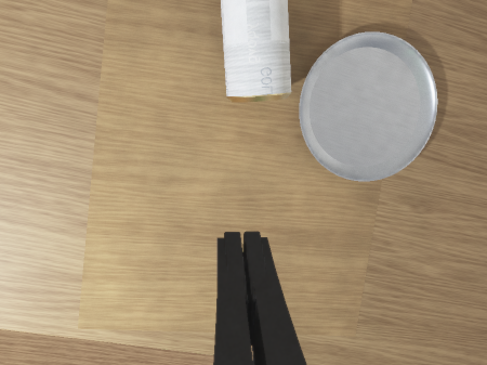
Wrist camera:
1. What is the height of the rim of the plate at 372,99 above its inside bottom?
0.7 centimeters
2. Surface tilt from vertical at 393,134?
90°
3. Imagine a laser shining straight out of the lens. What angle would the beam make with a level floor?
71°
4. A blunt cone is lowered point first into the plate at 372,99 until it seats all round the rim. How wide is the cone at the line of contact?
13.3 centimeters
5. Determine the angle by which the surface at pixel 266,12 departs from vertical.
85°
